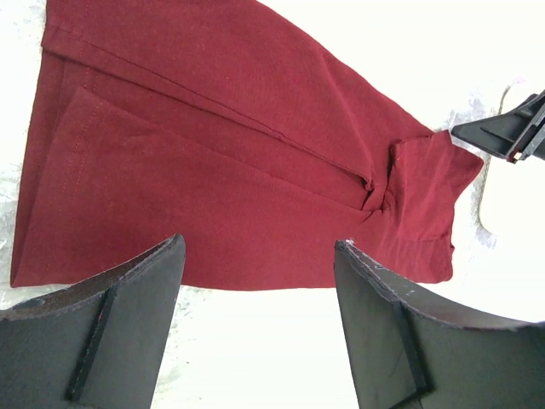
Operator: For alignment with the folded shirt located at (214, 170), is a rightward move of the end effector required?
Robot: nope
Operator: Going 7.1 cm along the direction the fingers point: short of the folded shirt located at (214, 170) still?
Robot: yep
